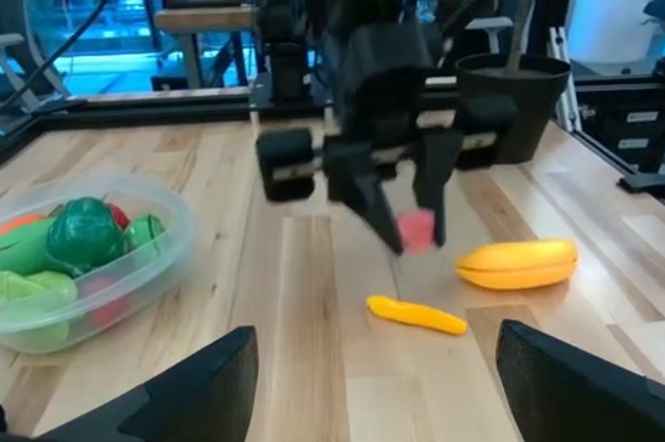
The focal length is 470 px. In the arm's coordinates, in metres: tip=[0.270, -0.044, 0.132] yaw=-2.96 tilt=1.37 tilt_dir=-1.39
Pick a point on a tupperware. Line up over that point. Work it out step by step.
Tupperware: pixel (38, 325)
Going straight down, the gripper lands: below the picture
Gap right in the picture: about -0.185 m
Gap up in the picture: about 0.131 m
Picture right, in the arm's axes = (cos(yaw), sin(yaw)) = (cos(-2.96), sin(-2.96)) = (-0.984, -0.181)
Picture up, in the arm's axes = (-sin(yaw), cos(yaw)) = (0.181, -0.984)
Move = gap right * picture right + gap up * picture up = -0.185 * (-0.984, -0.181) + 0.131 * (0.181, -0.984) = (0.206, -0.095) m
Goal = tip + move = (0.270, -0.044) + (0.206, -0.095) = (0.476, -0.139) m
Distance to move = sqrt(0.206^2 + (-0.095)^2) = 0.227 m
Already lined up (within 0.02 m)? 0.227 >= 0.02, so no
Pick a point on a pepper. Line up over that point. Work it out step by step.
Pepper: pixel (86, 243)
Going straight down, the gripper lands: below the picture
Gap right in the picture: about -0.169 m
Gap up in the picture: about 0.180 m
Picture right, in the arm's axes = (cos(yaw), sin(yaw)) = (cos(-2.96), sin(-2.96)) = (-0.984, -0.181)
Picture up, in the arm's axes = (-sin(yaw), cos(yaw)) = (0.181, -0.984)
Move = gap right * picture right + gap up * picture up = -0.169 * (-0.984, -0.181) + 0.180 * (0.181, -0.984) = (0.199, -0.147) m
Goal = tip + move = (0.270, -0.044) + (0.199, -0.147) = (0.469, -0.191) m
Distance to move = sqrt(0.199^2 + (-0.147)^2) = 0.247 m
Already lined up (within 0.02 m)? 0.247 >= 0.02, so no
